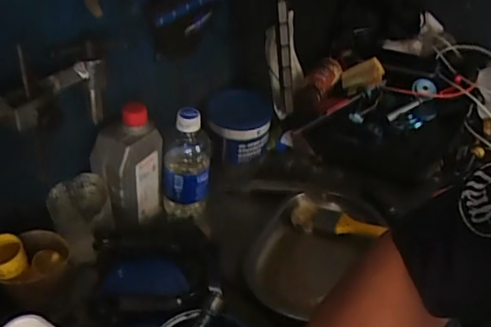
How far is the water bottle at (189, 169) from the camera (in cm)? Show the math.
Endpoints: (187, 106), (185, 217)
Real size ≈ 14.8 cm
Size in pixels = √((187 − 185)² + (217 − 106)²) = 111 px
Focal length ≈ 510 px
Depth = focal length × real size / size in pixels = 510 × 14.8 / 111 = 68.0 cm
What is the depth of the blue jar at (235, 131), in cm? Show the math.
Endpoints: (235, 89), (235, 164)
Real size ≈ 12.0 cm
Size in pixels = 164 − 89 = 75 px
Depth = focal length × real size / size in pixels = 510 × 12.0 / 75 = 81.6 cm
